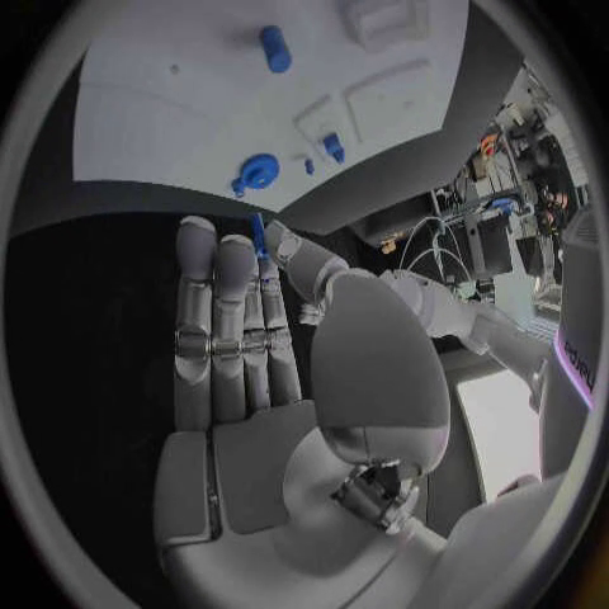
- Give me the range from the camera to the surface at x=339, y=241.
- In camera coordinates, the surface at x=339, y=241 has a depth of 195.2cm.
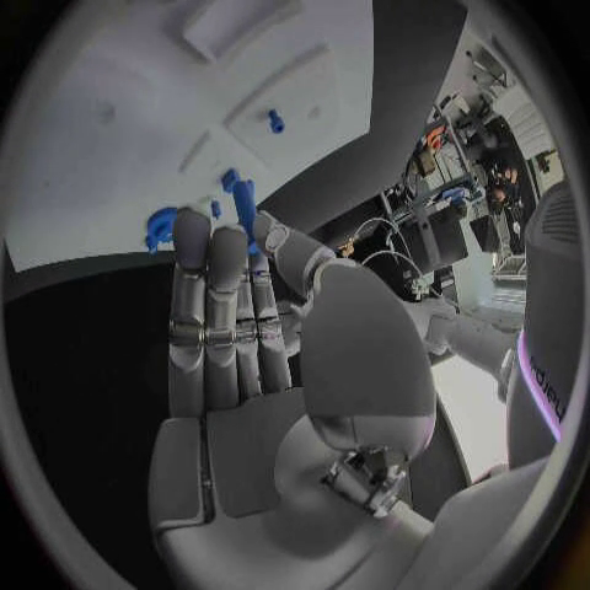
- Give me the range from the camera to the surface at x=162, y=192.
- In camera coordinates, the surface at x=162, y=192 has a depth of 14.9cm.
